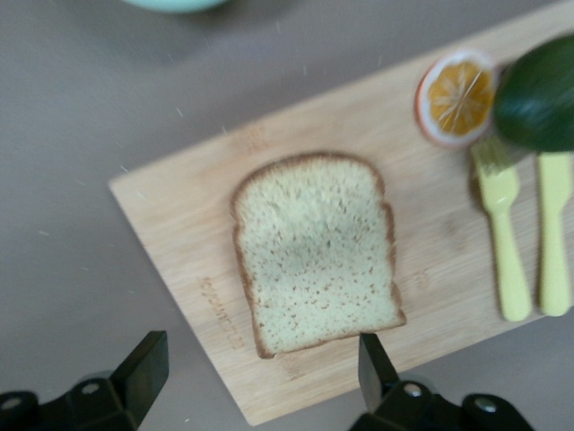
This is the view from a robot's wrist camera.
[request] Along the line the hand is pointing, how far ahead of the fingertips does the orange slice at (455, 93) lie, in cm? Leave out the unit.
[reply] 8
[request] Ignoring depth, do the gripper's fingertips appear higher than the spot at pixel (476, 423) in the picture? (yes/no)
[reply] yes
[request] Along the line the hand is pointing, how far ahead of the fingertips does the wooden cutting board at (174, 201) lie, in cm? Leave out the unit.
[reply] 8
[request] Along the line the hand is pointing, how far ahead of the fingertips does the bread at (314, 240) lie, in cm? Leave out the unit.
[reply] 8
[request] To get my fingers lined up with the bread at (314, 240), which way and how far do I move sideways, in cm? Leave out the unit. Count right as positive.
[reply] 3
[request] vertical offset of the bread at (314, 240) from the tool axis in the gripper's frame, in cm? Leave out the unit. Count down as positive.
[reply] -3
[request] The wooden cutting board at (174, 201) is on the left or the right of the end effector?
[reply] left
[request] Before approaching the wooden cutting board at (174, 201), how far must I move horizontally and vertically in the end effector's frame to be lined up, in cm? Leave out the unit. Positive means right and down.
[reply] (-7, -6)
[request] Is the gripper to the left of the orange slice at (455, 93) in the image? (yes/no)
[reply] yes
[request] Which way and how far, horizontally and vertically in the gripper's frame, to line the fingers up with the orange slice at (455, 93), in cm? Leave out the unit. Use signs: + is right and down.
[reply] (12, -13)
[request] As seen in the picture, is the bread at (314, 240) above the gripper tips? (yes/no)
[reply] yes
